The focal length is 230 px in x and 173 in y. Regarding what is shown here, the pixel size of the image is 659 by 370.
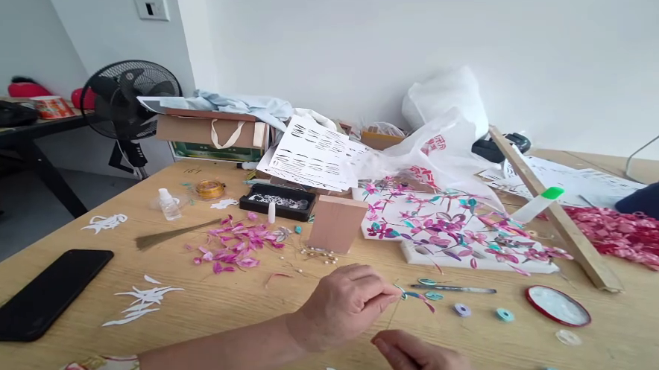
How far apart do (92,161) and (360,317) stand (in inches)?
69.35

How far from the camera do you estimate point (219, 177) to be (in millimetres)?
627

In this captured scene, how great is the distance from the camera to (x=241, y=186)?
0.61 meters

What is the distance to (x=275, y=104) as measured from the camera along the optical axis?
636mm

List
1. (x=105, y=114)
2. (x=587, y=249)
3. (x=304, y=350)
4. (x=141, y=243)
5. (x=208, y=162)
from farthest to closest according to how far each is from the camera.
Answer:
(x=105, y=114) → (x=208, y=162) → (x=587, y=249) → (x=141, y=243) → (x=304, y=350)

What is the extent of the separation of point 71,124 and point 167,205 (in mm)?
873

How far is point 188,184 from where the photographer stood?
1.874ft

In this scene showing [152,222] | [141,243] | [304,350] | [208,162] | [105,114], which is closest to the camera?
[304,350]

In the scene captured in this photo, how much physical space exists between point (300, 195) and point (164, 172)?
16.23 inches

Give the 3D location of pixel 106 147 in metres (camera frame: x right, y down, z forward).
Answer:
(-1.250, -0.282, 1.121)

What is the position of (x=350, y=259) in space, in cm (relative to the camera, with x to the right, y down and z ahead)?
(3.6, 18.0, 43.5)

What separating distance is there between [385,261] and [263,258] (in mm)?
221

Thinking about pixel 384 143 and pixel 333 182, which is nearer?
pixel 333 182

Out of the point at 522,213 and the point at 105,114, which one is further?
the point at 105,114

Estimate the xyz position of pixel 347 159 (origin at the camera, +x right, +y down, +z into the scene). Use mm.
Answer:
(49, -102, 723)

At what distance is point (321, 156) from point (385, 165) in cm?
17.8

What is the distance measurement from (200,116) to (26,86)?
144.7 cm

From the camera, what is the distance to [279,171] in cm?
56.3

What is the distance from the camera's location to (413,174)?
734 mm

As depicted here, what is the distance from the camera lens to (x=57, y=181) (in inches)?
35.11

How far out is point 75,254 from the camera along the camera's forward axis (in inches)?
12.85

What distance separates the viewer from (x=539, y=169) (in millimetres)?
974

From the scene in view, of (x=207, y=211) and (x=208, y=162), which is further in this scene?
(x=208, y=162)
